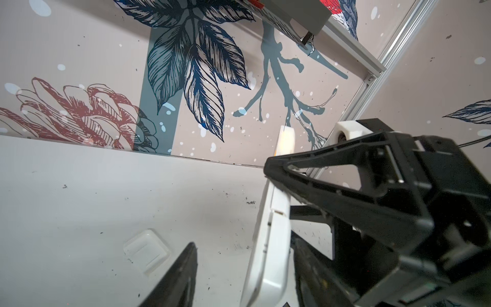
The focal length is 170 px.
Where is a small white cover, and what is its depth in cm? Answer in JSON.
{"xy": [146, 251], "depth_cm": 23.9}
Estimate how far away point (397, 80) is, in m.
0.544
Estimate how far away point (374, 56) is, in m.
0.510
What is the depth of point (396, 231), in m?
0.073
